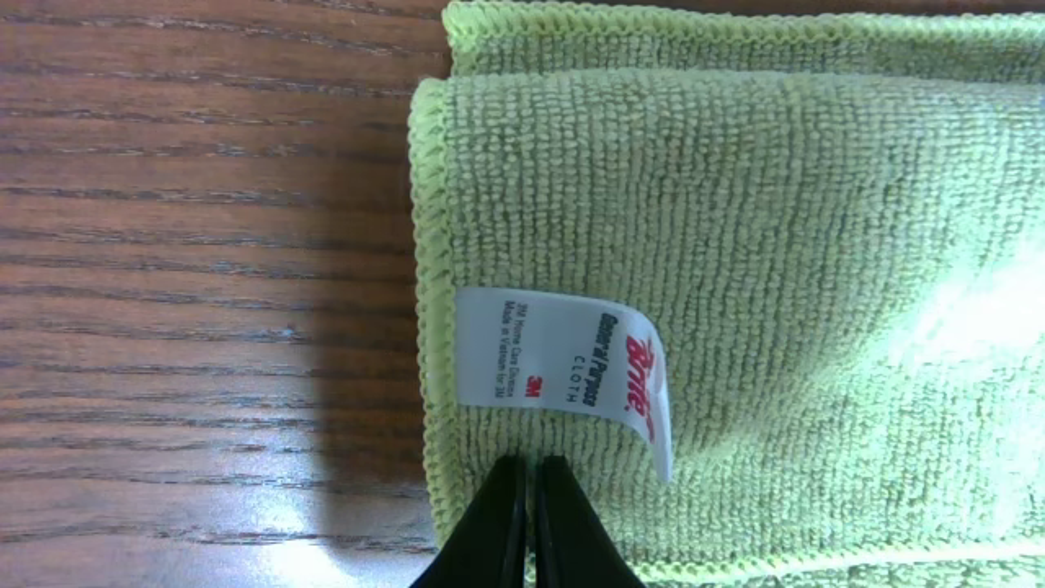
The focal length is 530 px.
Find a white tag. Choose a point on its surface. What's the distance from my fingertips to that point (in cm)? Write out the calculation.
Where the fingertips would meet: pixel (522, 482), depth ≈ 9.5 cm
White tag: pixel (560, 351), depth ≈ 8.3 cm
Forward = object depth − fingertip depth = 8.3 − 9.5 = -1.2 cm
Right of the fingertips ≈ 0.6 cm
Down from the fingertips ≈ -2.5 cm
Total distance = √(forward² + right² + down²) = √((-1.2)² + 0.6² + (-2.5)²) = 2.8 cm
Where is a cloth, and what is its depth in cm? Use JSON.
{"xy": [760, 177], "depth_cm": 7.7}
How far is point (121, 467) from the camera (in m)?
0.091
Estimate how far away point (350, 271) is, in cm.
9.1
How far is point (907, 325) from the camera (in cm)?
8.5
